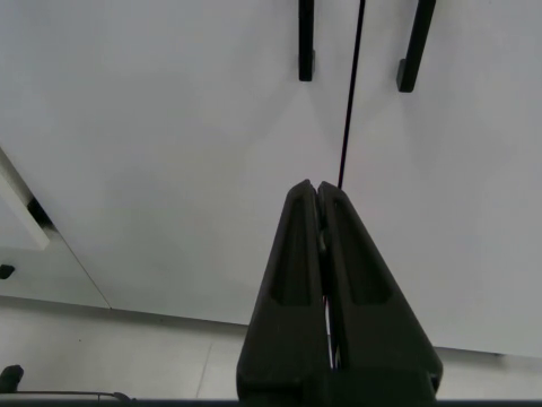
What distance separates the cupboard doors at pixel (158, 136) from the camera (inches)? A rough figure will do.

around 14 in

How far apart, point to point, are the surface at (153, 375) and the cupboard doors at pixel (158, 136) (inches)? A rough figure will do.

around 21 in

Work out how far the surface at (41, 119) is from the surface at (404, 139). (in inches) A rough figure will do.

around 14 in

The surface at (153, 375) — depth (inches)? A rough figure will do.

around 27 in

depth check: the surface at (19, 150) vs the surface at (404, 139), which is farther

the surface at (19, 150)

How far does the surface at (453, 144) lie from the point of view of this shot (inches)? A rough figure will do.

around 12 in

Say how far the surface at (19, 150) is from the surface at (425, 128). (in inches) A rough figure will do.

around 16 in

